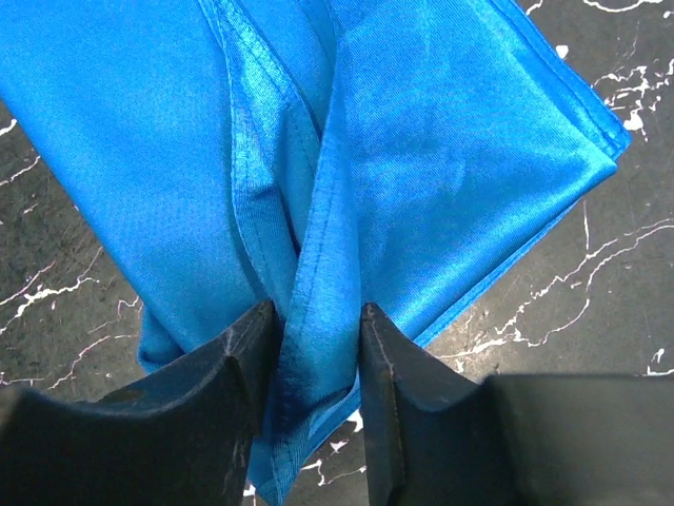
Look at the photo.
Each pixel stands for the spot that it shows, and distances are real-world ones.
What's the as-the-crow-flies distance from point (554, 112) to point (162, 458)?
15.8 centimetres
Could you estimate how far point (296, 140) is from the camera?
16.0 centimetres
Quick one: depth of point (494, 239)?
15.7 centimetres
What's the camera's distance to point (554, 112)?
15.7 centimetres
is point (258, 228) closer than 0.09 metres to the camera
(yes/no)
no
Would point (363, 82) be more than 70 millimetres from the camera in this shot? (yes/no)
yes
